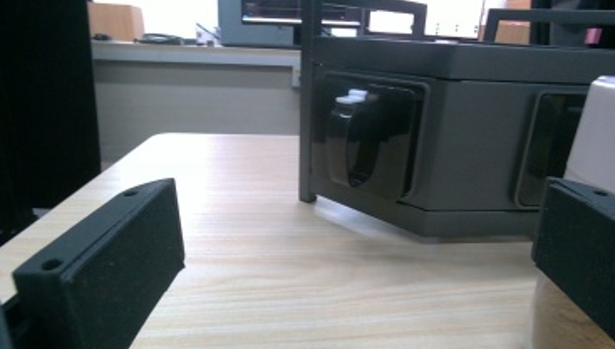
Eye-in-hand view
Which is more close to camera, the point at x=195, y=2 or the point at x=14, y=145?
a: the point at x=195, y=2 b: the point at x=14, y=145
b
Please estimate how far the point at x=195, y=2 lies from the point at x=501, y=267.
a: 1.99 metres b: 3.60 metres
b
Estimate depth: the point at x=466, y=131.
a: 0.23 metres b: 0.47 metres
a
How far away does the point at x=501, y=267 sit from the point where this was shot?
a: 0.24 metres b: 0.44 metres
a
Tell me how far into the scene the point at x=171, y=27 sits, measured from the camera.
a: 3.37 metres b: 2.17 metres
a
